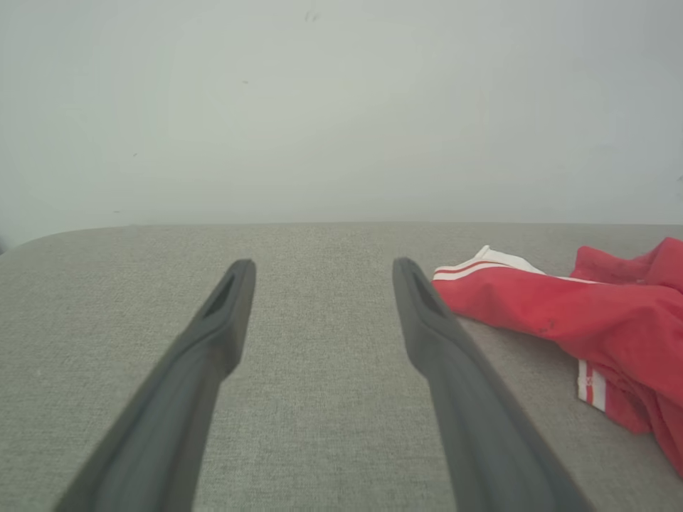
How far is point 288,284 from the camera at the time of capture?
337 millimetres

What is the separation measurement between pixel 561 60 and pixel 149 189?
756mm

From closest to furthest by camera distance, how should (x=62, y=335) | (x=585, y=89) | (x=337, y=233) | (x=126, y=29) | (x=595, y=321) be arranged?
1. (x=595, y=321)
2. (x=62, y=335)
3. (x=337, y=233)
4. (x=126, y=29)
5. (x=585, y=89)

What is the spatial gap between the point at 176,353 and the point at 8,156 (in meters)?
0.791

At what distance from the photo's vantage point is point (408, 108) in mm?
583

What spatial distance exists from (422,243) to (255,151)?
1.167ft

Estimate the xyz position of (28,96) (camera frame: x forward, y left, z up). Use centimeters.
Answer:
(53.8, 52.1, 26.5)

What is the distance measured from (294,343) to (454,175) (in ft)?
1.640

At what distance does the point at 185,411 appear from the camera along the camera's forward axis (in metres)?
0.063

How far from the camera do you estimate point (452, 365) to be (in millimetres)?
71

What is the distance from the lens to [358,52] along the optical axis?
53.8 centimetres

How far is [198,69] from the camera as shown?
0.536 m

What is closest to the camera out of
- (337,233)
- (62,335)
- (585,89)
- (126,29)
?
(62,335)

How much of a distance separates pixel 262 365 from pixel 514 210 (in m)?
0.619

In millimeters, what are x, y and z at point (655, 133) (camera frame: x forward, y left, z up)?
(626, -589, 230)

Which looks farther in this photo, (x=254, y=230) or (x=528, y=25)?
(x=528, y=25)

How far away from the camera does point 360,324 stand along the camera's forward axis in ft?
0.947

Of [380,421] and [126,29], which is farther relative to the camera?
[126,29]

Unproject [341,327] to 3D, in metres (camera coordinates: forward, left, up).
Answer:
(0.285, 0.001, -0.058)

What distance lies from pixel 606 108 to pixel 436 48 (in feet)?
1.095

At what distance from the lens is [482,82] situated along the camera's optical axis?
569 mm

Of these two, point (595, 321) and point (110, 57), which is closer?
point (595, 321)

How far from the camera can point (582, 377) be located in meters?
0.238
